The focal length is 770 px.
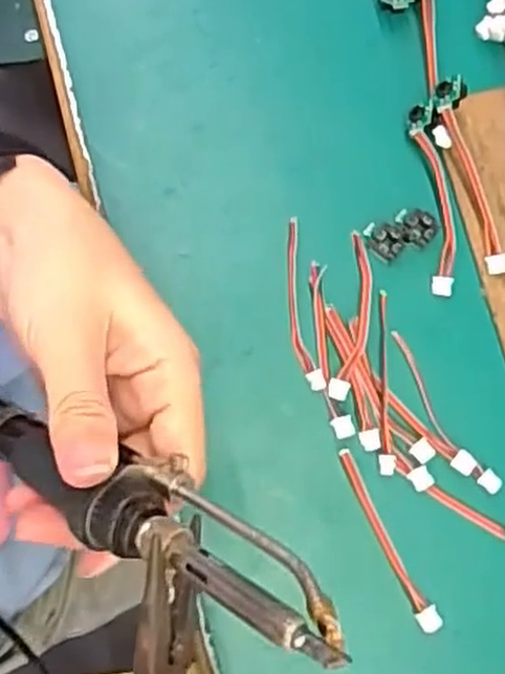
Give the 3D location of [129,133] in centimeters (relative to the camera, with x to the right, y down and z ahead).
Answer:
(-5.8, -9.6, 34.9)

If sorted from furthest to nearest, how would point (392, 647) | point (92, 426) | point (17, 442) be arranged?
point (392, 647) > point (17, 442) > point (92, 426)

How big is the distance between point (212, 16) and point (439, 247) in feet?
0.503

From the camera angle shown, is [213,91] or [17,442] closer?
[17,442]

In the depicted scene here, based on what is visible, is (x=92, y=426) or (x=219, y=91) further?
(x=219, y=91)

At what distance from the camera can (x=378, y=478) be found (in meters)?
0.336

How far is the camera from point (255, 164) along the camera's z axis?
0.350 meters

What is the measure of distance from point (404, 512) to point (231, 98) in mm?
197

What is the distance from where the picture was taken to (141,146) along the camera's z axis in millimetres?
349

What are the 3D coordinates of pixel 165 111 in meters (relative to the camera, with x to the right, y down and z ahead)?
(-0.041, -0.107, 0.352)

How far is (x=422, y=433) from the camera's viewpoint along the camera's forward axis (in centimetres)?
33.9

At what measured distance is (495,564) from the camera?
0.337 metres

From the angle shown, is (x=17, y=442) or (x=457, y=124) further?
(x=457, y=124)

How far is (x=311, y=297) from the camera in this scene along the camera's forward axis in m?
0.342

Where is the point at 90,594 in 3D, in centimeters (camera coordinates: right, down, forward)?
(-10.6, 16.2, 52.2)

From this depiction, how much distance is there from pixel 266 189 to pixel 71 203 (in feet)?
0.345

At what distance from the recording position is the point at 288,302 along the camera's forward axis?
1.123 feet

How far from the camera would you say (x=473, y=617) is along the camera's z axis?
33.6cm

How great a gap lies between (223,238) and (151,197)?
38 mm

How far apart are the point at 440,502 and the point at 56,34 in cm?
27.3

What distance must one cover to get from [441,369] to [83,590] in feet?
0.965

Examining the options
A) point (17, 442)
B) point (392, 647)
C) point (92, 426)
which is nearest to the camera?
point (92, 426)

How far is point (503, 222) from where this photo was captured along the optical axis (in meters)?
0.349
